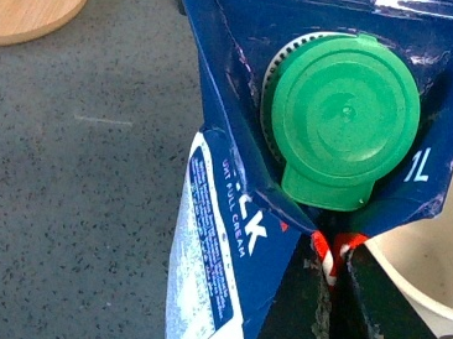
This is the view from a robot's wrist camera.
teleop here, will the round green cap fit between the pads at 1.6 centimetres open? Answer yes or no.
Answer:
no
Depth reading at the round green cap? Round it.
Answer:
Looks like 9 centimetres.
